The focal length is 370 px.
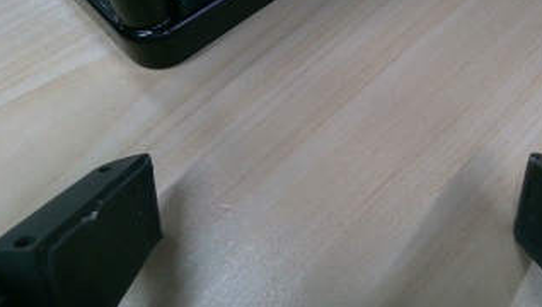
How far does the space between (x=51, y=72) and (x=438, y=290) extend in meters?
0.13

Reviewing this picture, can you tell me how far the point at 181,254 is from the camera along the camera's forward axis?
0.10 m

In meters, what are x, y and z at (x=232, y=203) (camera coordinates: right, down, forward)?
(-0.010, 0.013, 0.101)

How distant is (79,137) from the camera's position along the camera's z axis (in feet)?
0.37

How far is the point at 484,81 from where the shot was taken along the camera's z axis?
0.11 metres

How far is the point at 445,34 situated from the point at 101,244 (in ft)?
0.39

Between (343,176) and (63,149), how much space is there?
8.1 cm

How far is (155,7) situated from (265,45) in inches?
1.38

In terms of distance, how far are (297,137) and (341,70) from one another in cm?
2.8

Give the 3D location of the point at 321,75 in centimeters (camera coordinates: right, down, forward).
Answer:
(1.6, -2.5, 11.7)

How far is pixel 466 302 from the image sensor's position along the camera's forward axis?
0.286 feet

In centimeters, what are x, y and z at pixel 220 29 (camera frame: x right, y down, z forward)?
(-1.7, -4.1, 12.4)

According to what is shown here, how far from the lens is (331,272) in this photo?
92 millimetres

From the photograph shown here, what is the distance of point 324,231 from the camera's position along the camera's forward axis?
0.317 ft

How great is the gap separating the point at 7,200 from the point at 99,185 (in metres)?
0.05

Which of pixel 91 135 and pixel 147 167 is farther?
pixel 91 135

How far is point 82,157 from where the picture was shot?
11.0cm

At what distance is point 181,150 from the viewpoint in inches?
4.29

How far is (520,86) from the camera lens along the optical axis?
0.11 m

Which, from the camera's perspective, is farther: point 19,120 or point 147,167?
point 19,120

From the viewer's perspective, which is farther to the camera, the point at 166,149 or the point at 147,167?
the point at 166,149
